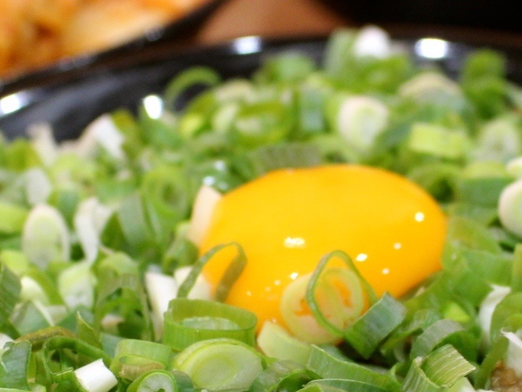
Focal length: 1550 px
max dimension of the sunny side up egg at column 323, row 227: 3.9 cm
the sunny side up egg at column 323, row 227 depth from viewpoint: 24.5 cm
